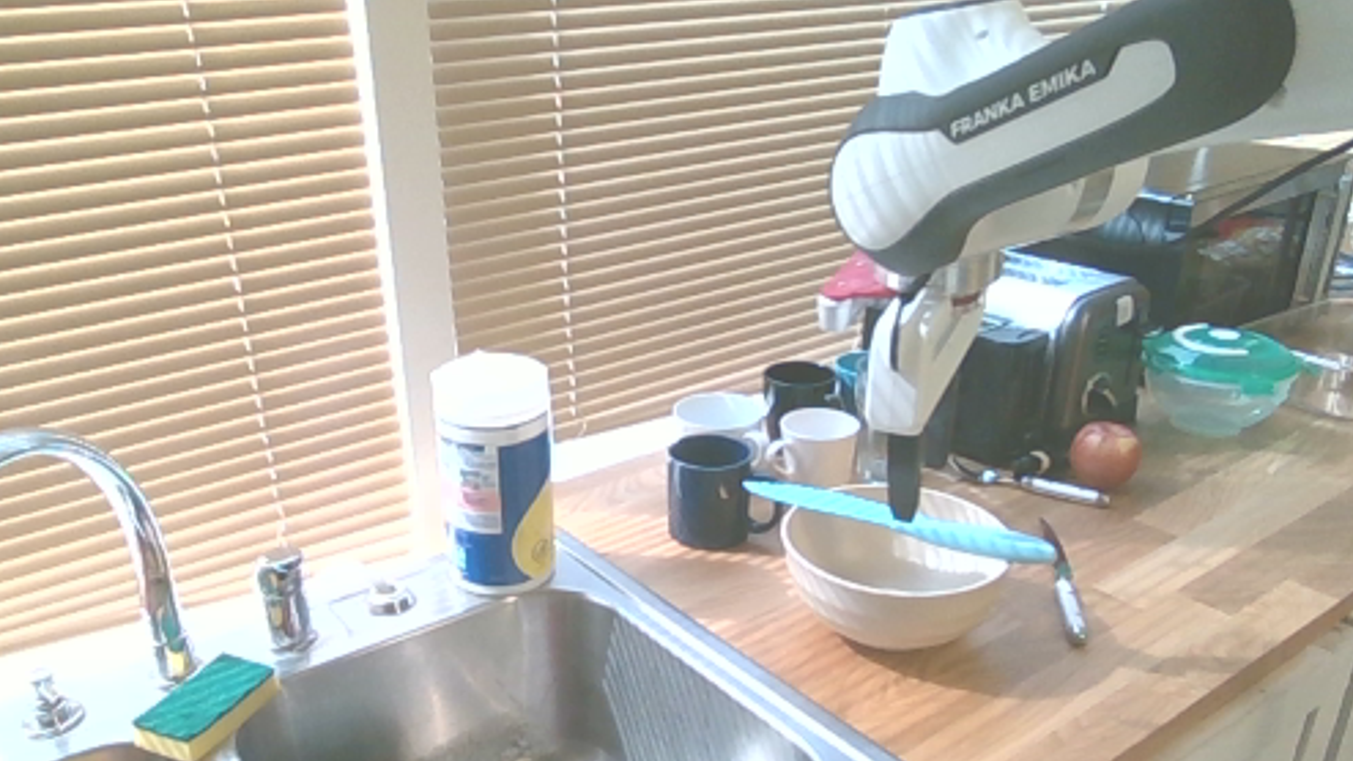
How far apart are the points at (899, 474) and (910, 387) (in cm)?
10.3
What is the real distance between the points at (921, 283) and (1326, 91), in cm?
29.7
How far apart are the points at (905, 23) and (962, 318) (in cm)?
21.7
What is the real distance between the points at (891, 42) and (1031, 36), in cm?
8.2
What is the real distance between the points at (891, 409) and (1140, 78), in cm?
28.7
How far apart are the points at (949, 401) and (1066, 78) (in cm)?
38.7
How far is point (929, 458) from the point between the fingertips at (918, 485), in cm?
4.0
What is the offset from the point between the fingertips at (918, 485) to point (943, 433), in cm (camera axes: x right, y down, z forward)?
2.4, -4.0, 1.3
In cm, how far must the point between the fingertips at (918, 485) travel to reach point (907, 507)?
5.0
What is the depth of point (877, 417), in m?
0.712
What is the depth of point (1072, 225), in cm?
61.2
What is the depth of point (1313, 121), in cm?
42.9
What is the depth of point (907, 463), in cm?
76.5
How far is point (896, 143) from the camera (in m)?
0.567
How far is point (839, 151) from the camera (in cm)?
60.8
